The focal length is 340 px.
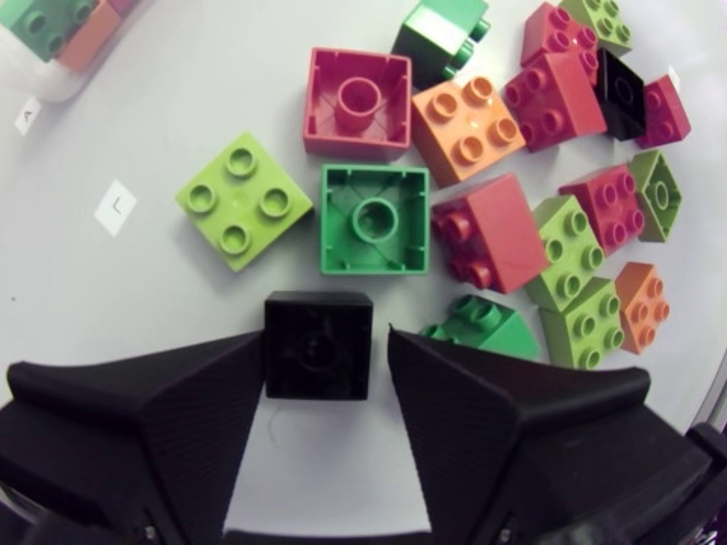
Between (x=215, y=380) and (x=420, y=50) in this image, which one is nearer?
(x=215, y=380)

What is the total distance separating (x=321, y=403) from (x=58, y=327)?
0.405 feet

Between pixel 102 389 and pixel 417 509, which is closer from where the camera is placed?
pixel 102 389

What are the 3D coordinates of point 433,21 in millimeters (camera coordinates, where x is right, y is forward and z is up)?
(24, 84, 76)

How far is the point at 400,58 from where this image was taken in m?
0.09

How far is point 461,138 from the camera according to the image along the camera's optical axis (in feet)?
0.33

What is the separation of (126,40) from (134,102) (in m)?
0.04

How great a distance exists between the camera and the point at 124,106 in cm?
10.2

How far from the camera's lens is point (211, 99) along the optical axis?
0.351 feet

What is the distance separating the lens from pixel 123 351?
4.46 inches

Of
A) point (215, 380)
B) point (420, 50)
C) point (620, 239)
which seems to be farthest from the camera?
point (620, 239)

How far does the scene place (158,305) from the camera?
113 mm

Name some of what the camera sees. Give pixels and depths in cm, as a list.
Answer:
- black brick (318,347): 9.9 cm
- green brick (374,223): 10.4 cm

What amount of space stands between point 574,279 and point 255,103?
134 mm

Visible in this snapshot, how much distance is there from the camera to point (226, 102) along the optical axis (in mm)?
108

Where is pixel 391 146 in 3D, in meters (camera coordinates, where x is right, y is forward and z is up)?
(0.009, 0.094, 0.036)

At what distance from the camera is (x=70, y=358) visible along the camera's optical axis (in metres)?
0.11
